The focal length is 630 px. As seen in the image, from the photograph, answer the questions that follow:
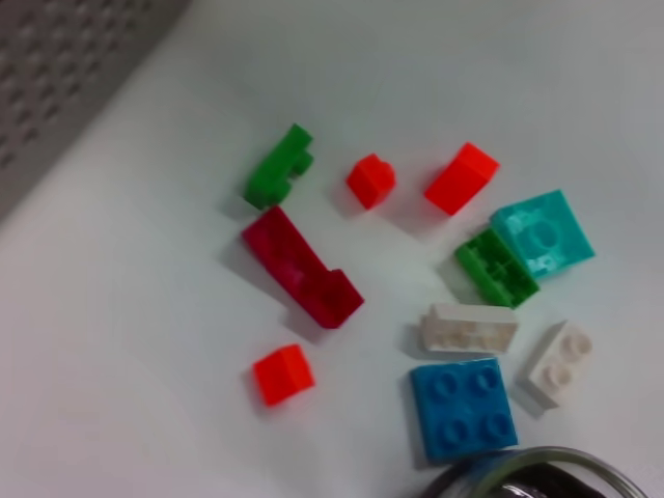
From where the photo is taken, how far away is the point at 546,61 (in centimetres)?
30.3

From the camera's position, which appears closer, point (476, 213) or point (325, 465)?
point (325, 465)

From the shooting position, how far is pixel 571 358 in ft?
0.781

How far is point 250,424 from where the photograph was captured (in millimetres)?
210

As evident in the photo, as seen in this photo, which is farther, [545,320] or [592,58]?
[592,58]

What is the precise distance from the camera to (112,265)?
0.218 m

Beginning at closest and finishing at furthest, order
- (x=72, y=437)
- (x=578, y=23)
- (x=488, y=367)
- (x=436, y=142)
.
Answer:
(x=72, y=437) → (x=488, y=367) → (x=436, y=142) → (x=578, y=23)

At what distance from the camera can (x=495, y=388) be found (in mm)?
225

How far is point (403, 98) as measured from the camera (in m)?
0.276

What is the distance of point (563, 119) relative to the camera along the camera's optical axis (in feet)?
0.959

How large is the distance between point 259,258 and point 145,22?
9.2cm

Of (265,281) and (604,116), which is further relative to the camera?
(604,116)

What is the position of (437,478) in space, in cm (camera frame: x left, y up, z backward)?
(-3.8, -7.7, -21.6)

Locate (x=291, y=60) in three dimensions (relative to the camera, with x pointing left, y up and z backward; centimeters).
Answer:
(1.5, 8.2, -26.9)

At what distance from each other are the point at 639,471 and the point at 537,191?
0.117 m

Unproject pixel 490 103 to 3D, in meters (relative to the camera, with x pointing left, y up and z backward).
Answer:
(-0.074, 0.067, -0.286)

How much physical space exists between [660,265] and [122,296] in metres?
0.221

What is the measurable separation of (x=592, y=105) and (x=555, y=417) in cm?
15.0

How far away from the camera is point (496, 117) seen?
0.930ft

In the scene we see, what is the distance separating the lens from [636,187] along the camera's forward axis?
0.944 ft

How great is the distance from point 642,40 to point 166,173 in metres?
0.250

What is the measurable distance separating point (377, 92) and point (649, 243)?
0.135m

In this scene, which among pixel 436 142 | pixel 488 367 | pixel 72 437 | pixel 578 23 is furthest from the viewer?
pixel 578 23
